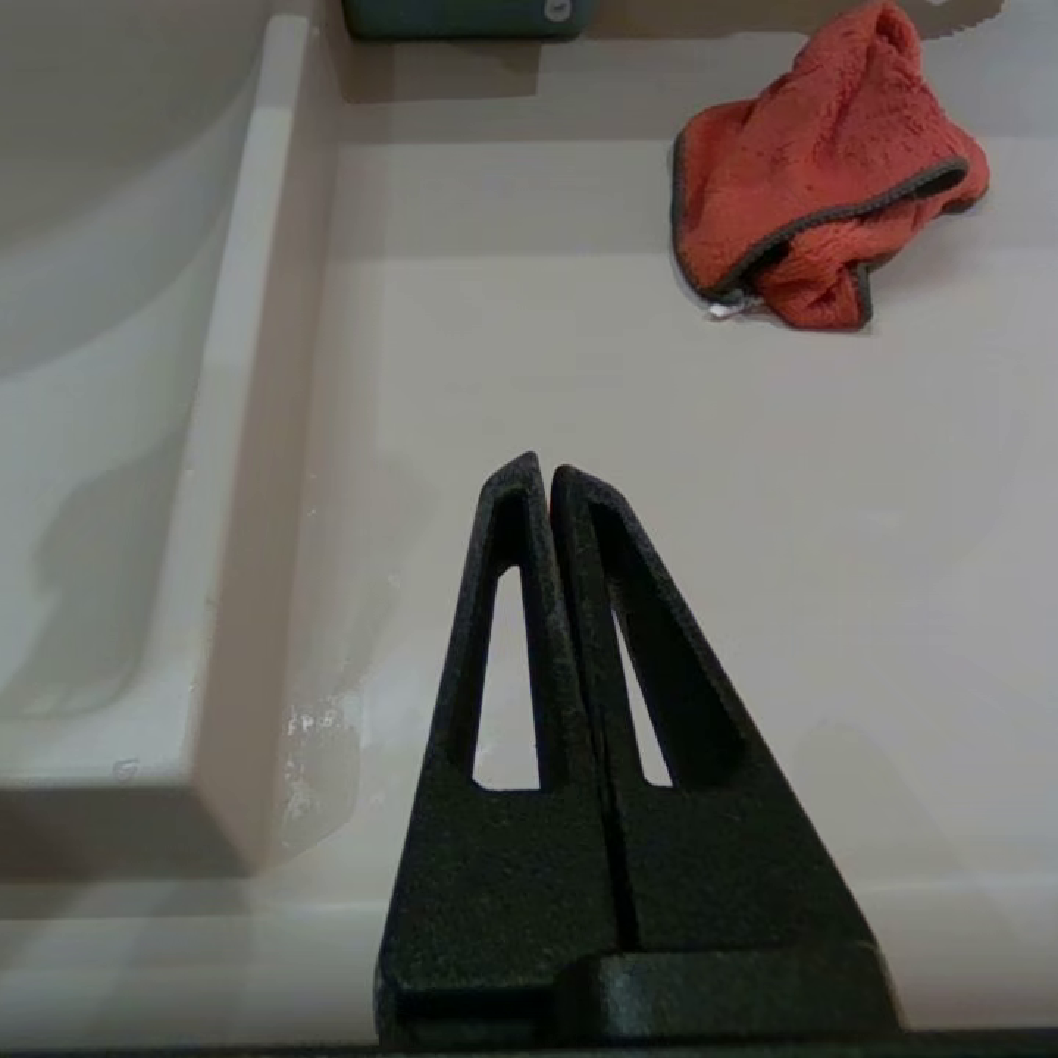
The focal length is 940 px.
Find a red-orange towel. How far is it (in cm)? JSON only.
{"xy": [825, 163], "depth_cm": 33.2}
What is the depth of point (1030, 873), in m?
0.23
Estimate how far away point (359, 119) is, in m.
0.41
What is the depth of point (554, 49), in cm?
43.8
